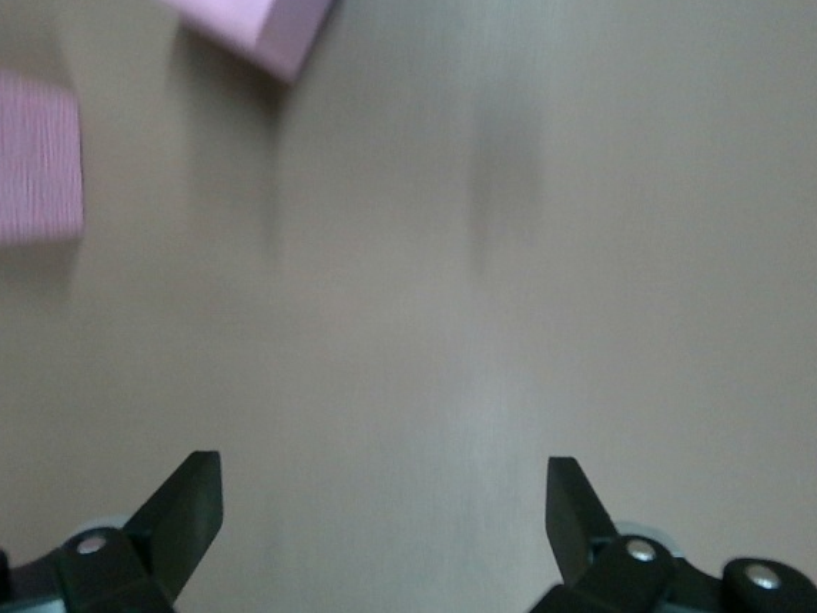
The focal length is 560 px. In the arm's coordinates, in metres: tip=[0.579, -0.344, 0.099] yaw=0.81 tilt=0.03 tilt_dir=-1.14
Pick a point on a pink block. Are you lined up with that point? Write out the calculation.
Pink block: at (20, 166)
Spot straight below the gripper: (401, 378)
Error right in the picture ≈ -0.150 m
Error up in the picture ≈ 0.103 m
Picture right, in the arm's axes = (cos(yaw), sin(yaw)) = (cos(0.81), sin(0.81)) = (0.689, 0.724)
Picture up, in the arm's axes = (-sin(yaw), cos(yaw)) = (-0.724, 0.689)
Move = error right * picture right + error up * picture up = -0.150 * (0.689, 0.724) + 0.103 * (-0.724, 0.689) = (-0.178, -0.038) m
New position = tip + move = (0.579, -0.344) + (-0.178, -0.038) = (0.401, -0.382) m
Length of the move = sqrt((-0.178)^2 + (-0.038)^2) = 0.182 m
Lined up (within 0.02 m)? 0.182 >= 0.02, so no
